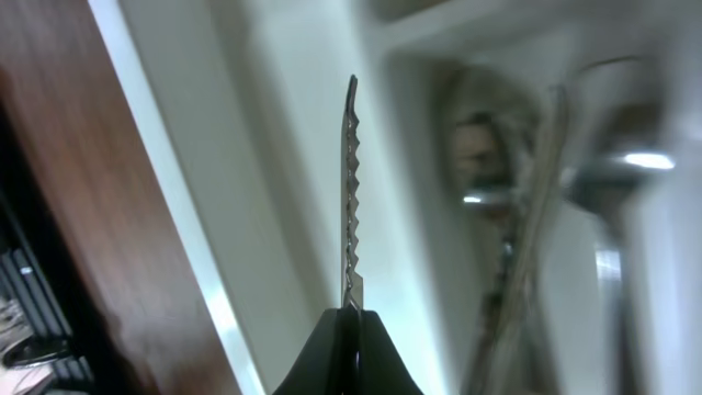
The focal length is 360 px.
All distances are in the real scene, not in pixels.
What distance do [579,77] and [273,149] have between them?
146mm

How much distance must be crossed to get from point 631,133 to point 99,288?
1.207ft

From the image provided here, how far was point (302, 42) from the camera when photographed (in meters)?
0.174

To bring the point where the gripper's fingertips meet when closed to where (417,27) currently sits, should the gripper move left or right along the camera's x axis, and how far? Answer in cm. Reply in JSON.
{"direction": "right", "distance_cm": 2.3}

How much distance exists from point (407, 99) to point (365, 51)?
2.4cm

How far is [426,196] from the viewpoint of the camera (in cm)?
14.5

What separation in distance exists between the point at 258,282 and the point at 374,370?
0.142 meters

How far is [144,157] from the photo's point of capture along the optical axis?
9.28 inches

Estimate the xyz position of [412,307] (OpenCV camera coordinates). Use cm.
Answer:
(3.6, 6.1, 19.5)

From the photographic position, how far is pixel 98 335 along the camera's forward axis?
308 millimetres

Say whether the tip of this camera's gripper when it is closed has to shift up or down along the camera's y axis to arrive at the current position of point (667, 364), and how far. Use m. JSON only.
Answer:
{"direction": "down", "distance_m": 0.043}

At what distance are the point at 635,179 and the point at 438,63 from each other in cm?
9.2

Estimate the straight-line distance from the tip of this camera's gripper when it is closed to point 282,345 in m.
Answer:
0.123

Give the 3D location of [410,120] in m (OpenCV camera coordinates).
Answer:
(0.024, -0.029, 0.136)

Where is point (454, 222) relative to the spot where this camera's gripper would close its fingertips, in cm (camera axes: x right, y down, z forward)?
(4.9, -2.3, 6.6)

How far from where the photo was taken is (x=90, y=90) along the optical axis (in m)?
0.233

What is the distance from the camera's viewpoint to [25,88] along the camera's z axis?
0.828 feet

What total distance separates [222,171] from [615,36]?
0.176 m

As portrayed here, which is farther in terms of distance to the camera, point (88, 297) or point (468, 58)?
point (88, 297)

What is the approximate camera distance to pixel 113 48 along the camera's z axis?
152 mm

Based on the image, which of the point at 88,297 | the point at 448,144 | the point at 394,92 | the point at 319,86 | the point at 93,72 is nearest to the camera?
the point at 394,92

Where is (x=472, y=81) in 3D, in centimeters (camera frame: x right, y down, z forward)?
(5.2, -4.8, 15.0)

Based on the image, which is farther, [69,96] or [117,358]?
[117,358]

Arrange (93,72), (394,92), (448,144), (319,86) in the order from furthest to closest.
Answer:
(93,72) → (319,86) → (448,144) → (394,92)

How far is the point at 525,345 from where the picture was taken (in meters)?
0.177

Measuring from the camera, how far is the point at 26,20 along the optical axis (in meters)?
0.233

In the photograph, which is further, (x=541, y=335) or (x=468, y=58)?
(x=541, y=335)
